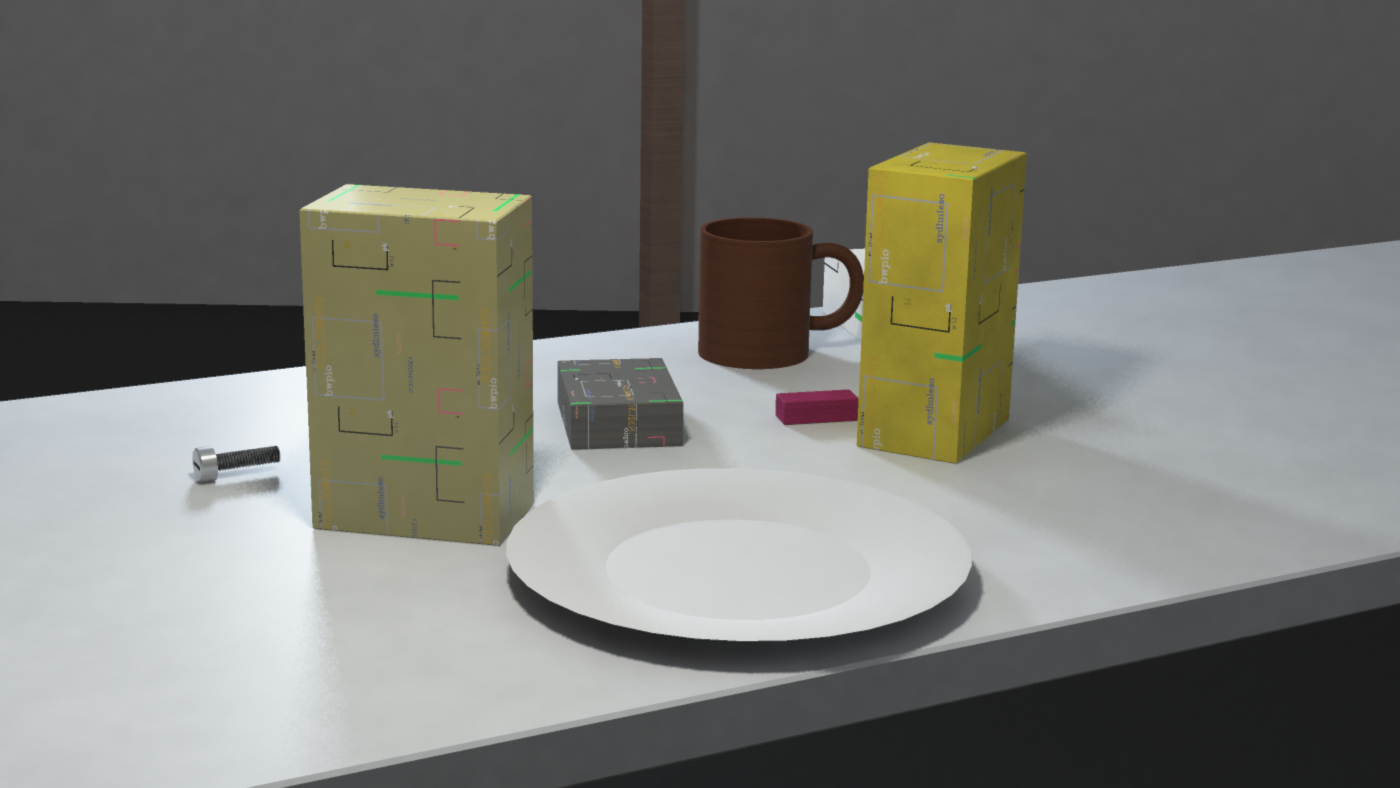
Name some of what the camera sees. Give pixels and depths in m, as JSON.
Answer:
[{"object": "mug", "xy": [764, 291], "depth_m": 1.312}]

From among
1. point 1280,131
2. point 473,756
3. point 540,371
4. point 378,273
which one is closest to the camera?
point 473,756

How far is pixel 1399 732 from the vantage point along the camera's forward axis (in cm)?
243.8

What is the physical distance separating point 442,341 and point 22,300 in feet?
11.393

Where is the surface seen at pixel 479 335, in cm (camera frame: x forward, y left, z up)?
(99.0, 10.7, 2.8)

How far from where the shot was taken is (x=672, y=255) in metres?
4.011

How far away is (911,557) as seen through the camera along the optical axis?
98.9 centimetres

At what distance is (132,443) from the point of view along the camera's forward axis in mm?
1163

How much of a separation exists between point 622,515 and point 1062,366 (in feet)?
1.387

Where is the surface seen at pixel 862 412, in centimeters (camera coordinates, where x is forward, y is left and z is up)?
(117.3, -9.4, -1.1)

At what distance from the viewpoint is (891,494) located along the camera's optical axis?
106.0cm

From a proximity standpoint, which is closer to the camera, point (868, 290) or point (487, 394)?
point (487, 394)

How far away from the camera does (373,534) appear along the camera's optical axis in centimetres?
103.4

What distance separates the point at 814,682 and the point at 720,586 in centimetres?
9.6

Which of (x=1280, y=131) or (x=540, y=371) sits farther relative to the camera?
(x=1280, y=131)

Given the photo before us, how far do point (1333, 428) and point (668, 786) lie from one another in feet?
3.944

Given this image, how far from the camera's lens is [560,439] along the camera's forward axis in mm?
1183

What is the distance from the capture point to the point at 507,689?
865mm
